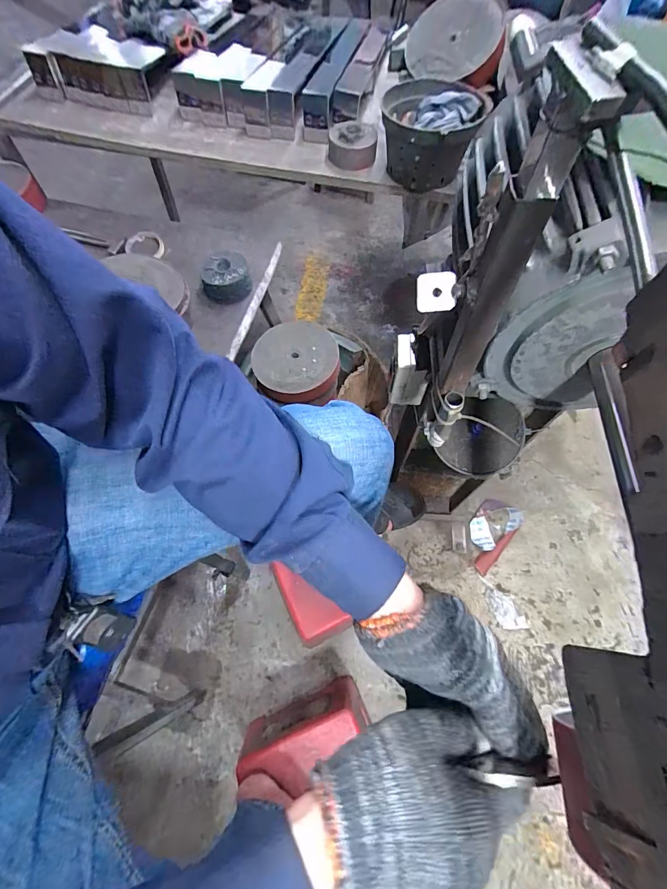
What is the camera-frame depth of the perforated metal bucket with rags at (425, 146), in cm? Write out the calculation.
Opposite edges: (425, 78), (425, 193)
True size across the view ≈ 20.9 cm
Apparent size = 193 - 78 = 115 px
Focal length ≈ 380 px
Depth = focal length · true size / apparent size = 380 · 20.9 / 115 = 69.1 cm
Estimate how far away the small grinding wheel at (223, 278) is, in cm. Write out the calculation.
Opposite edges: (230, 252), (229, 305)
True size across the view ≈ 10.6 cm
Apparent size = √((230 - 229)² + (305 - 252)²) = 53 px
Depth = focal length · true size / apparent size = 380 · 10.6 / 53 = 76.0 cm
